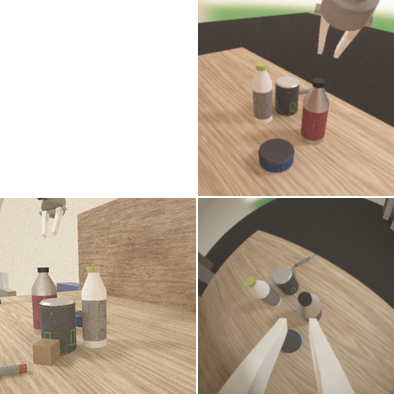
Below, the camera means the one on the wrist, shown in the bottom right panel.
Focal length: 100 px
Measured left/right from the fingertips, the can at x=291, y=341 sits 4.2 centimetres to the left.
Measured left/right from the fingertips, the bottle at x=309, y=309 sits 1.6 centimetres to the right.
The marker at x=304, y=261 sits 40.1 centimetres from the gripper's fingertips.
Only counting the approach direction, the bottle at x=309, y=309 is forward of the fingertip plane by 12.4 centimetres.
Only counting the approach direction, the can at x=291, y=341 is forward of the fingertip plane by 17.7 centimetres.
